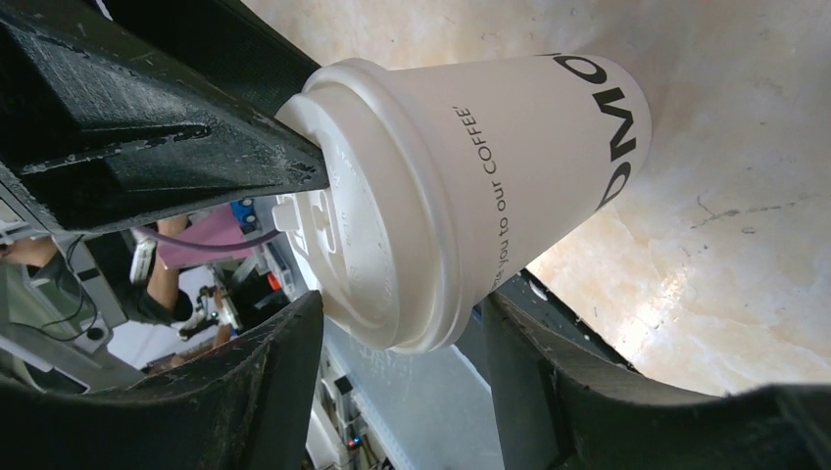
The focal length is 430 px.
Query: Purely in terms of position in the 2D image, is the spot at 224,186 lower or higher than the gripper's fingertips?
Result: higher
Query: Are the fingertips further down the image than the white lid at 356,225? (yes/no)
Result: yes
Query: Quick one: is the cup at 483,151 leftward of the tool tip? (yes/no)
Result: no
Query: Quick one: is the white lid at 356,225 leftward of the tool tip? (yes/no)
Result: yes
